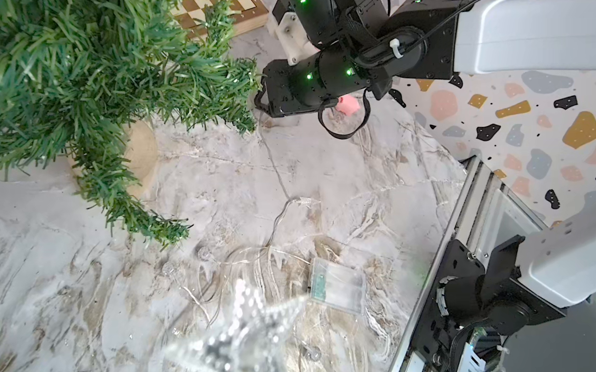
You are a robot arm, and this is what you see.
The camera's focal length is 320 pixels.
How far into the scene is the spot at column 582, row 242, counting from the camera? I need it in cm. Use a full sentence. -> The distance from the camera to the spot at column 582, row 242 is 35 cm.
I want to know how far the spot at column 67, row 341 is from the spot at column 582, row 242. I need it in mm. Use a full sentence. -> The distance of the spot at column 67, row 341 from the spot at column 582, row 242 is about 500 mm.
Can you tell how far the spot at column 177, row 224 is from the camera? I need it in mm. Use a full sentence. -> In this image, the depth of the spot at column 177, row 224 is roughly 228 mm.
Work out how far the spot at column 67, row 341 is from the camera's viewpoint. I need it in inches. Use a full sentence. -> The range from the camera to the spot at column 67, row 341 is 11 in.
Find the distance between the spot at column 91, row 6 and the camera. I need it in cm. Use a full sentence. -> From where the picture was taken, the spot at column 91, row 6 is about 16 cm away.
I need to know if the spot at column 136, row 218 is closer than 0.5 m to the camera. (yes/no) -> Yes.
